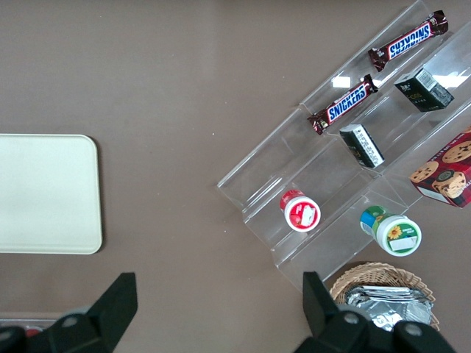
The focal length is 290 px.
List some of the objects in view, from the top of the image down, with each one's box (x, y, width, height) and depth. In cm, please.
- chocolate candy bar: [308, 74, 70, 61], 50.5 cm
- small black box: [339, 124, 45, 44], 43.4 cm
- white red jar: [280, 190, 41, 42], 40.5 cm
- white green jar: [360, 206, 62, 51], 37.1 cm
- wicker basket: [330, 263, 109, 68], 60.7 cm

